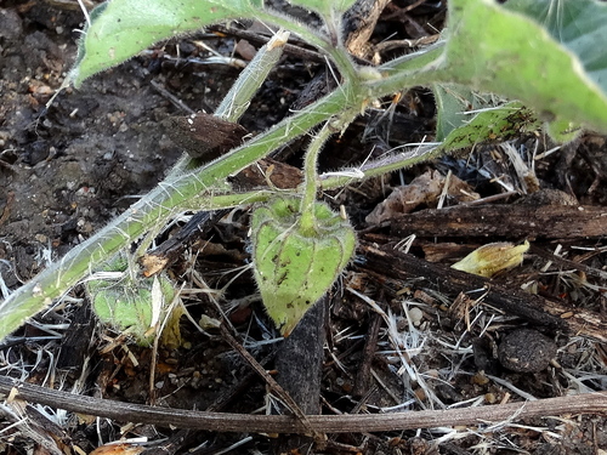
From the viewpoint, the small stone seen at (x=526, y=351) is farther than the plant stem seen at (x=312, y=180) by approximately 4 cm.
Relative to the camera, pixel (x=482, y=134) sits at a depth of 23 cm.
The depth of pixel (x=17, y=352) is 24 cm.
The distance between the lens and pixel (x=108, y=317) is 23 cm.
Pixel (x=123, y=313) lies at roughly 23 cm from the camera.
